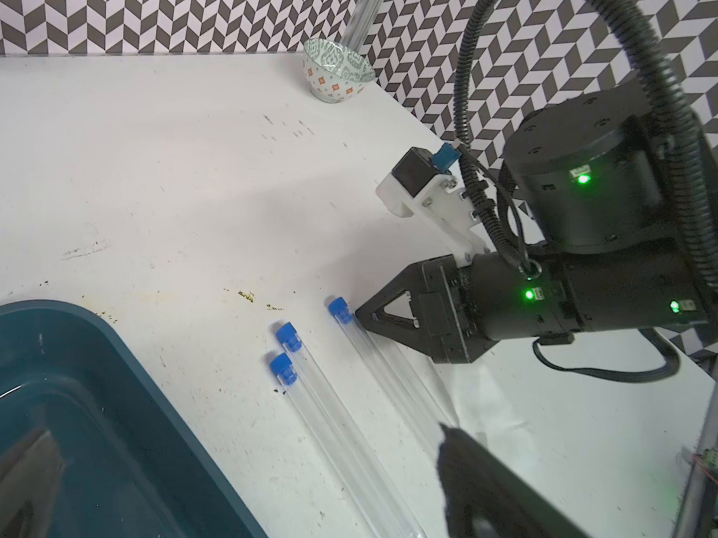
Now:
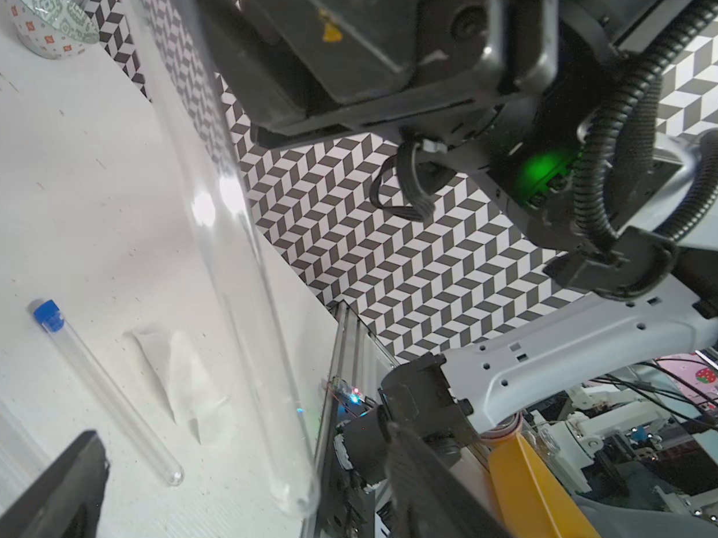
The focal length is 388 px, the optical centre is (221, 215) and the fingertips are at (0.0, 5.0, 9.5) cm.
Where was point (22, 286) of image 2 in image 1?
[323, 282]
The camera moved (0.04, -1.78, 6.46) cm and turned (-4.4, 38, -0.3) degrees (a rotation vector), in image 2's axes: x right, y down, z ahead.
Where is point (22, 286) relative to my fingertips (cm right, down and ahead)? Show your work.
In image 1: (323, 282)
Lens distortion: small, but non-square pixels can throw off triangulation
Depth by eye ~ 29.6 cm
Right of the camera ~ -15.4 cm
Down from the camera ~ 5.1 cm
From the fingertips = (right, down, depth) - fingertips = (-15.4, 5.1, 29.6) - (0.0, 5.0, 9.5) = (-15.4, 0.1, 20.1) cm
Between the fingers? no
